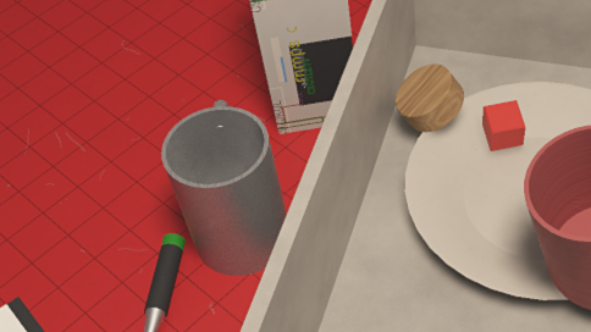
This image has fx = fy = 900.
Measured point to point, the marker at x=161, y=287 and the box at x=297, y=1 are 8.9 inches apart.
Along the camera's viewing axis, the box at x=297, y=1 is 25.8 inches out.
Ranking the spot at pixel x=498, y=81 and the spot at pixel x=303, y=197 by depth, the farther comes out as the spot at pixel x=498, y=81.
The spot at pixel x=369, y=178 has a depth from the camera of 27.8 inches.
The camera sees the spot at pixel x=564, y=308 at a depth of 24.1 inches.
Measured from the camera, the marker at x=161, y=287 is 25.7 inches away.
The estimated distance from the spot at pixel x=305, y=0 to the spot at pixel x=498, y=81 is 7.9 inches.
